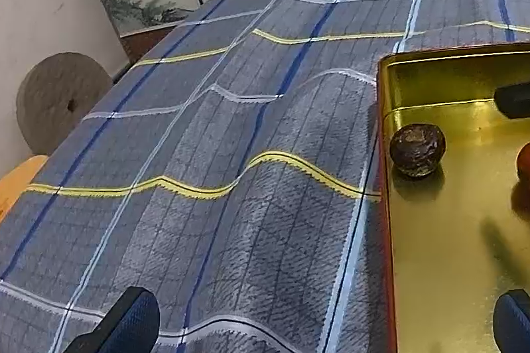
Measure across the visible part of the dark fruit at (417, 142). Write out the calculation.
True span ≈ 3.5 cm
Edge pixels: (417, 123), (417, 178)
Apparent span = 178 - 123 = 55 px
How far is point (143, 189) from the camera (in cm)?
28.5
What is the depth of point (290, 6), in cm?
48.7
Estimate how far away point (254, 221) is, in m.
0.205
